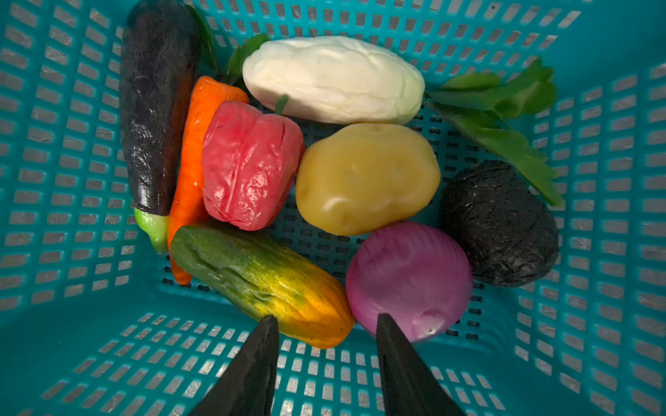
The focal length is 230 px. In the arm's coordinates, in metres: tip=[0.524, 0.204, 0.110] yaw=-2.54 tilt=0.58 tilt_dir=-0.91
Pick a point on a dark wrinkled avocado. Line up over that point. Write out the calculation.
Dark wrinkled avocado: at (500, 223)
Where the gripper would land: (328, 293)
Gap right in the image: about 0.108 m
Gap up in the image: about 0.040 m
Image right, in the arm's axes = (cos(yaw), sin(yaw)) = (cos(-2.54), sin(-2.54)) = (-0.824, -0.566)
Image up, in the arm's axes = (-sin(yaw), cos(yaw)) = (0.566, -0.824)
Move = gap right * image right + gap up * image up = 0.108 * (-0.824, -0.566) + 0.040 * (0.566, -0.824) = (-0.066, -0.094) m
Target = tip + move = (0.524, 0.204) + (-0.066, -0.094) = (0.458, 0.110) m
Length of the move = sqrt((-0.066)^2 + (-0.094)^2) = 0.115 m
Lined up before the move (within 0.02 m)? 0.115 >= 0.02, so no
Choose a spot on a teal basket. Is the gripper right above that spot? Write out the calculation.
Teal basket: at (72, 180)
Where the gripper would land: (328, 293)
Gap right in the image: about -0.162 m
Gap up in the image: about 0.068 m
Image right, in the arm's axes = (cos(yaw), sin(yaw)) = (cos(-2.54), sin(-2.54)) = (-0.824, -0.566)
Image up, in the arm's axes = (-sin(yaw), cos(yaw)) = (0.566, -0.824)
Move = gap right * image right + gap up * image up = -0.162 * (-0.824, -0.566) + 0.068 * (0.566, -0.824) = (0.172, 0.036) m
Target = tip + move = (0.524, 0.204) + (0.172, 0.036) = (0.696, 0.240) m
Length of the move = sqrt(0.172^2 + 0.036^2) = 0.176 m
Lined up (within 0.02 m)? 0.176 >= 0.02, so no
